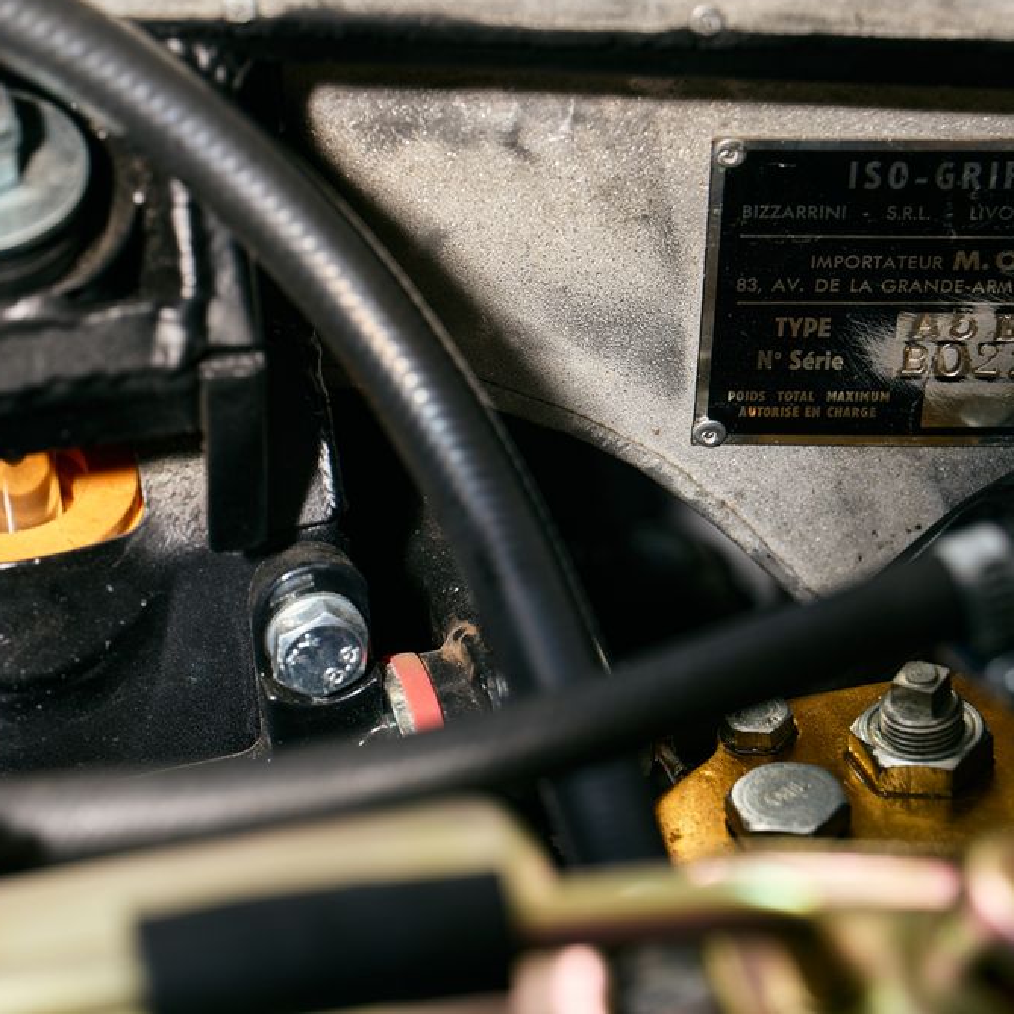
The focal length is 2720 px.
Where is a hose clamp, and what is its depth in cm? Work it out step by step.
Position in the image: (990, 585)
Edge pixels: (970, 526), (1011, 646)
Apparent span = √((1011 - 970)² + (646 - 526)²) = 127 px
Actual span ≈ 1.9 cm
Depth = focal length · actual span / apparent span = 2720 · 1.9 / 127 = 40.7 cm
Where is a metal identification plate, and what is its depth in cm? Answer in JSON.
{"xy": [920, 284], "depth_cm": 54.2}
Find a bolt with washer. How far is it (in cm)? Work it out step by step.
Position in the image: (920, 737)
Edge pixels: (846, 744), (987, 729)
Apparent span = √((987 - 846)² + (744 - 729)²) = 142 px
Actual span ≈ 2.7 cm
Depth = focal length · actual span / apparent span = 2720 · 2.7 / 142 = 51.7 cm
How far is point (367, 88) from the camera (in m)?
0.521
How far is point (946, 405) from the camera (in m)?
0.560
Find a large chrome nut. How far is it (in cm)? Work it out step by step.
Position in the image: (920, 770)
Edge pixels: (846, 755), (993, 761)
Apparent span = √((993 - 846)² + (761 - 755)²) = 147 px
Actual span ≈ 2.8 cm
Depth = focal length · actual span / apparent span = 2720 · 2.8 / 147 = 51.8 cm
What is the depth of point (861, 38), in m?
0.488
